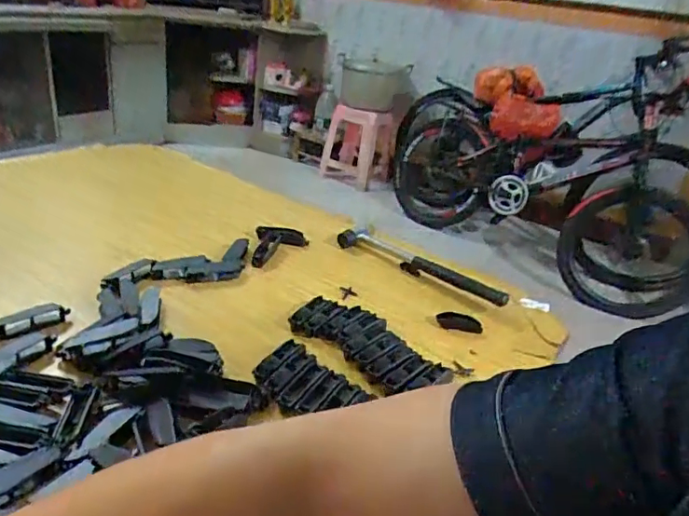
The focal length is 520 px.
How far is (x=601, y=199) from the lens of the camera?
237.8 centimetres

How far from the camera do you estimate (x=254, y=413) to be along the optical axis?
1.419 ft

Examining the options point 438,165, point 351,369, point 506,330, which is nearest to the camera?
point 351,369

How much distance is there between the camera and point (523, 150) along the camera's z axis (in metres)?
2.624

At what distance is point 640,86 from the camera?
241.3 cm

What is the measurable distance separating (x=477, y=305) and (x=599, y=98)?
2376 mm

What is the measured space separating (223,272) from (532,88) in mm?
2441

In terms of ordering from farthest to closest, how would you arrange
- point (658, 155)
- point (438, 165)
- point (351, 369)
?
point (438, 165) → point (658, 155) → point (351, 369)

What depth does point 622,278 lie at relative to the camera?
246.7 cm

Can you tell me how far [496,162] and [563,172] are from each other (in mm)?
316

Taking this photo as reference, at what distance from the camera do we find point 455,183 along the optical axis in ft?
8.802

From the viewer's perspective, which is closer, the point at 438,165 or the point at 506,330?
the point at 506,330

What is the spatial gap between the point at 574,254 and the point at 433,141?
0.925 metres

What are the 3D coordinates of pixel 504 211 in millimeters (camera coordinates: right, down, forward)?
(811, -234, 2731)

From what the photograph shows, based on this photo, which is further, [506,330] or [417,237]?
[417,237]

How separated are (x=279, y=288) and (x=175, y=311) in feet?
0.430

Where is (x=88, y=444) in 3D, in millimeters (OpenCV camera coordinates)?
(-188, 137, 373)

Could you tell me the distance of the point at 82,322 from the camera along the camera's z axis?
52.1cm

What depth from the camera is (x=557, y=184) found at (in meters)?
2.557

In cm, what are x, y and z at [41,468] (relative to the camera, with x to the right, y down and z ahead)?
(-21.0, 14.6, 35.0)

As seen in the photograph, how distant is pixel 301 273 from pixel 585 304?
2.019 metres

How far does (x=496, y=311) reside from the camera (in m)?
0.640

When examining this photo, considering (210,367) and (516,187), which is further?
(516,187)
